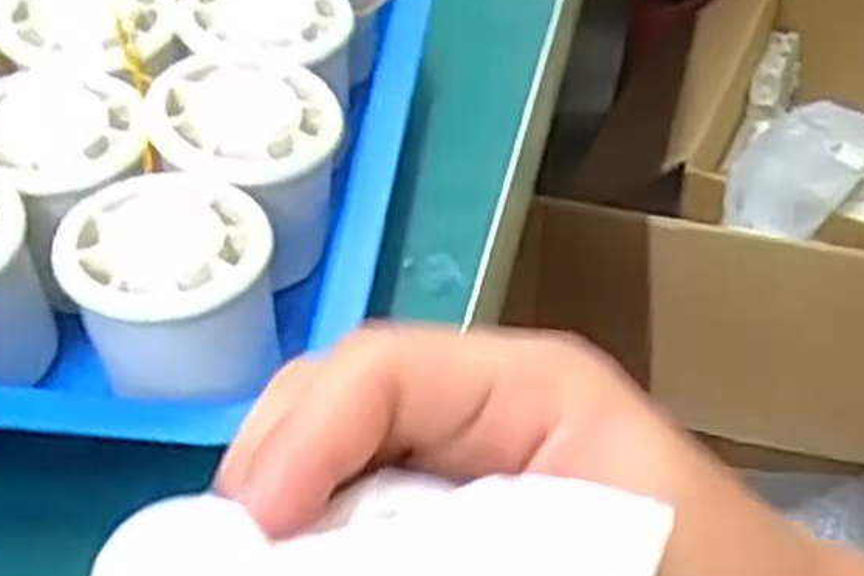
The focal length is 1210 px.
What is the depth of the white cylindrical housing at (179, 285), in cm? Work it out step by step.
Opposite edges: (50, 259), (272, 259)
Real size ≈ 6.5 cm
Size in the image = 272 - 50 = 222 px
Distance from the camera = focal length · real size / size in the image = 1210 · 6.5 / 222 = 35.4 cm
